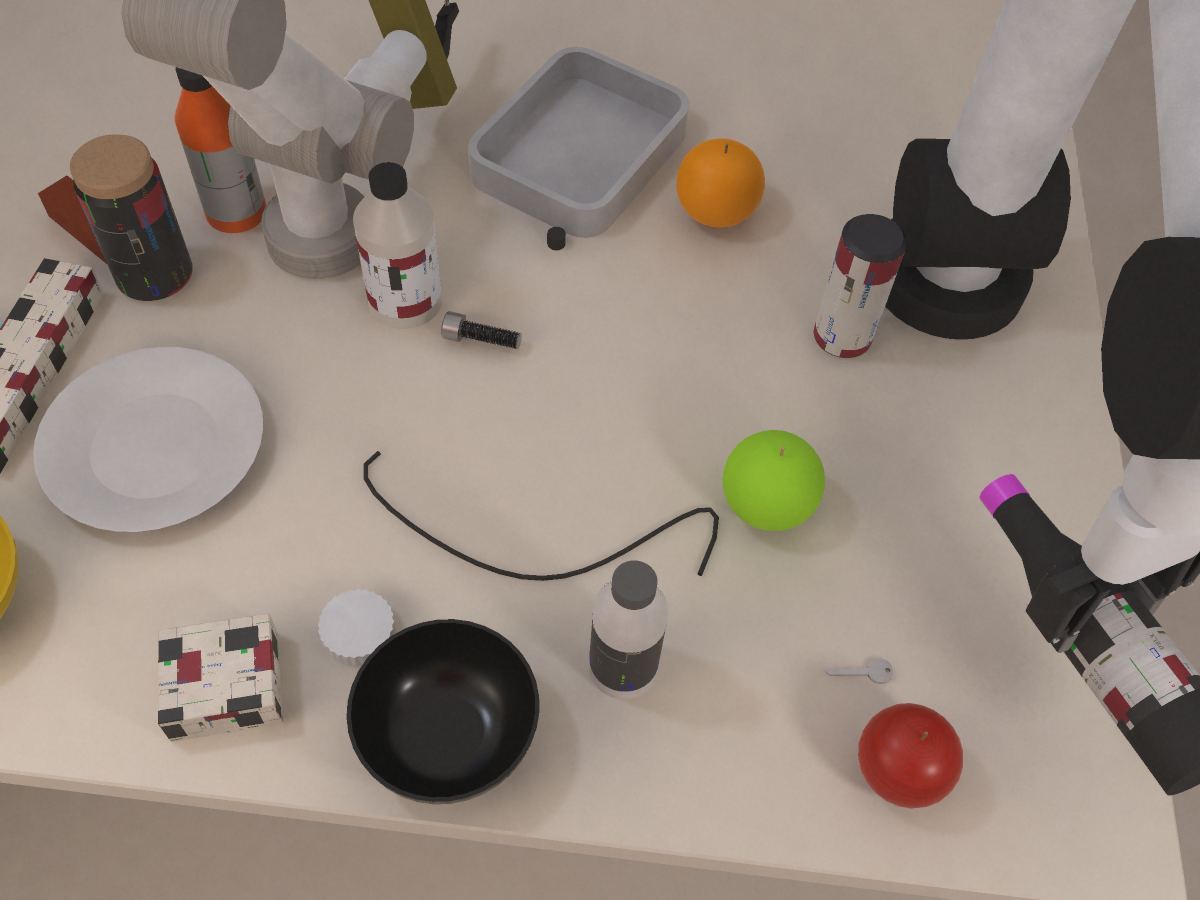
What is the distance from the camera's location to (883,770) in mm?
837

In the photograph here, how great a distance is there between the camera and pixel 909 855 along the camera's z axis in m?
0.857

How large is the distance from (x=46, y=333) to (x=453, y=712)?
1.571 feet

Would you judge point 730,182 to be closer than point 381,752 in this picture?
No

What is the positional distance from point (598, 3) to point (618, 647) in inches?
31.99

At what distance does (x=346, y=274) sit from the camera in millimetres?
1126

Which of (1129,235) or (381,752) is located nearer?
(381,752)

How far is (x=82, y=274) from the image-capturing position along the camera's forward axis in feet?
3.500

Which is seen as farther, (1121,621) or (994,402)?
(994,402)

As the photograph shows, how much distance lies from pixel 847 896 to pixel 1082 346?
849 mm

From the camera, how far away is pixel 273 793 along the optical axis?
0.863 meters

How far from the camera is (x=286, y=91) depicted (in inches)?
36.44

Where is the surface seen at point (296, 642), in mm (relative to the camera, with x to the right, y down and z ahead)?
(-229, 145, 926)

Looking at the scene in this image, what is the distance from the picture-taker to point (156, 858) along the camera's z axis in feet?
5.257

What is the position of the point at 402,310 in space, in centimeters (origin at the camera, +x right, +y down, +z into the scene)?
(-17.3, -12.2, 107.3)

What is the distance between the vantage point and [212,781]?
866 millimetres

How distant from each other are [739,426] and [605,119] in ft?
1.278
